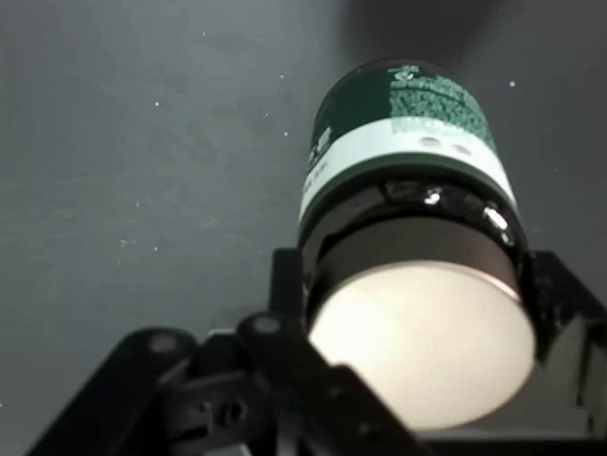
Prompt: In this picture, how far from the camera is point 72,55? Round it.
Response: Around 32cm

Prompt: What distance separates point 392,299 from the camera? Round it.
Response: Around 14cm

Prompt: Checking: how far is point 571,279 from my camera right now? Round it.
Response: Around 15cm

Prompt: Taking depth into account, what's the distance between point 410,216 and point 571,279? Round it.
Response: Around 4cm

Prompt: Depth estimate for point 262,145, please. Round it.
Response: Around 34cm

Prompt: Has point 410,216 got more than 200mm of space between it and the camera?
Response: No

